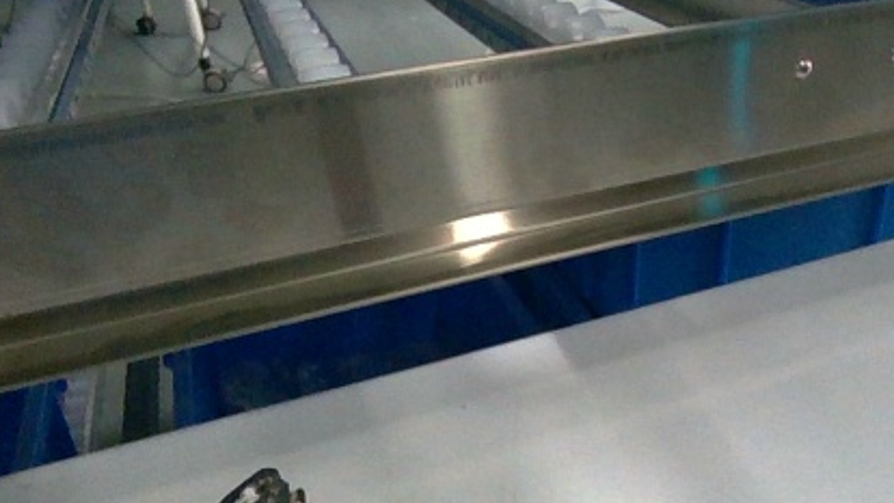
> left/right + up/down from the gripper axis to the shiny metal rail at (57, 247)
Left 0.193m; down 0.071m
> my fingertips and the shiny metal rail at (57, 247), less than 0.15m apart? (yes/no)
No
